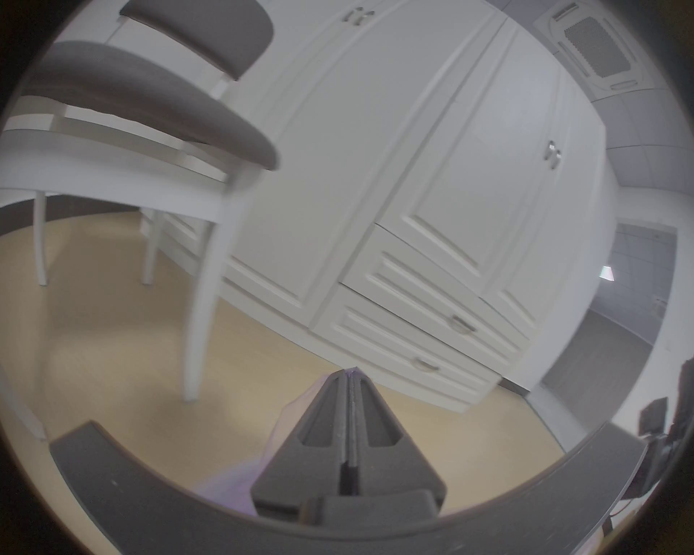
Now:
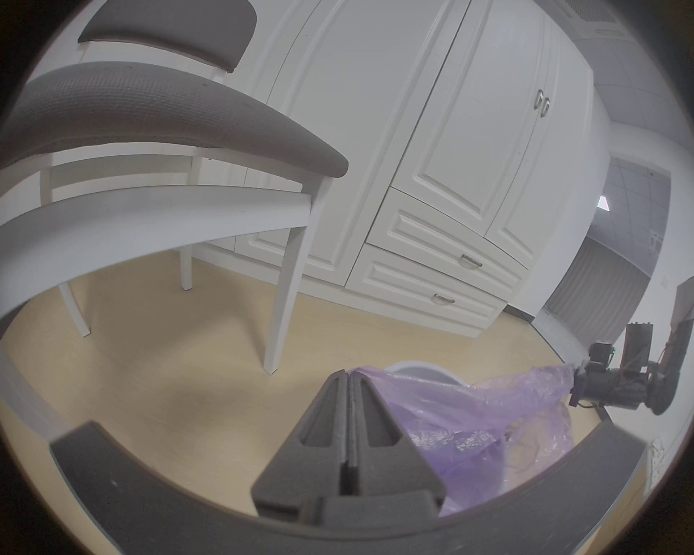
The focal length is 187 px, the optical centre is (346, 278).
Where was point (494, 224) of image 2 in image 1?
[494, 282]
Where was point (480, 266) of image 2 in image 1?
[474, 330]
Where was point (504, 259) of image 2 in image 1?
[503, 325]
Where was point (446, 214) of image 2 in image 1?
[438, 265]
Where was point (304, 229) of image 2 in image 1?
[215, 226]
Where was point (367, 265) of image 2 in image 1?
[338, 309]
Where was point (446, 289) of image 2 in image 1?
[430, 353]
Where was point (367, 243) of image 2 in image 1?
[340, 283]
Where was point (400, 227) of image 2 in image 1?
[381, 271]
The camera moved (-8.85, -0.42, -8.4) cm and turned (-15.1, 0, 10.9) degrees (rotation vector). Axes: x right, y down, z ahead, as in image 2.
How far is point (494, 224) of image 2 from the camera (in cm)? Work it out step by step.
Same point in image 1: (494, 282)
Lens distortion: too large to triangulate
Depth ≈ 55.0 cm
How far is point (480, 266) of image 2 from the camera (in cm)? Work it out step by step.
Same point in image 1: (474, 330)
Lens distortion: too large to triangulate
Depth ≈ 61.5 cm
